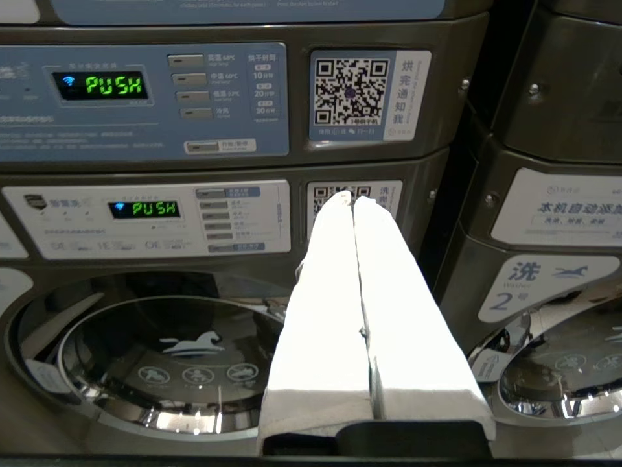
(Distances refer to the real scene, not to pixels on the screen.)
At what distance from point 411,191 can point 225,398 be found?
1.831ft

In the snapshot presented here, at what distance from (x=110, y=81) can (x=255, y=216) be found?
0.612 feet

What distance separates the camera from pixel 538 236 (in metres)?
0.508

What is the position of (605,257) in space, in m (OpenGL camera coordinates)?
(0.373, -0.031, -0.533)

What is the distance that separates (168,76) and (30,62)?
0.104 metres

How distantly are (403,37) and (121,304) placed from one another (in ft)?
1.633

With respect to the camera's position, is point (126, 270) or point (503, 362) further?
point (503, 362)

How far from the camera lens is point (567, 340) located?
2.346ft

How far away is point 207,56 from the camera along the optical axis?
0.337 meters

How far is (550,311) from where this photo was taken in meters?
0.634

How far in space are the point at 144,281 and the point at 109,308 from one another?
0.319 ft

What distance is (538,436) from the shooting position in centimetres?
99.2

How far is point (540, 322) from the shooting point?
2.132ft

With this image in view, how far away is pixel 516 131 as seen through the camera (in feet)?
1.416

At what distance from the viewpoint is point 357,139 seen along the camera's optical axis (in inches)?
16.00

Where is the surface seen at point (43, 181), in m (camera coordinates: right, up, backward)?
(-0.262, 0.051, -0.418)

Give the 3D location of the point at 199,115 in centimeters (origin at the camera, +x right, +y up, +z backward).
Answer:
(-9.6, 10.2, -37.0)

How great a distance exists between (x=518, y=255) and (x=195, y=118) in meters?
0.414

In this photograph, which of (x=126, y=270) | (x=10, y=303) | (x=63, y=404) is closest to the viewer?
(x=126, y=270)

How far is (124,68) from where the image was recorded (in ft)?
1.113

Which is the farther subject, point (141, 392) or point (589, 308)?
point (141, 392)

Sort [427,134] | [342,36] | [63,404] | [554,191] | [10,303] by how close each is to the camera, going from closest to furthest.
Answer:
[342,36]
[427,134]
[554,191]
[10,303]
[63,404]

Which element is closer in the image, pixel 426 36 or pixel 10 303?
pixel 426 36
